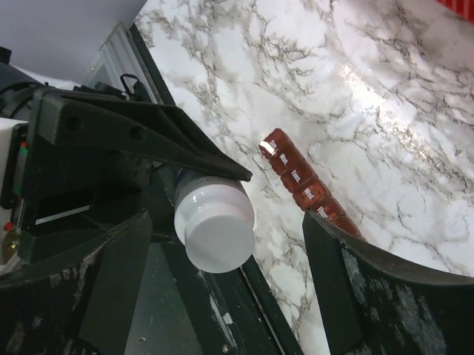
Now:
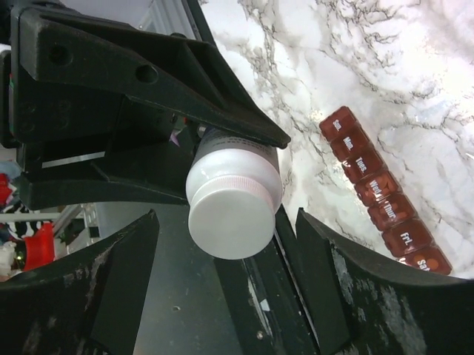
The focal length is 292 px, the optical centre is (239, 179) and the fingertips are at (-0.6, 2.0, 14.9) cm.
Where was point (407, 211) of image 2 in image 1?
[337, 211]
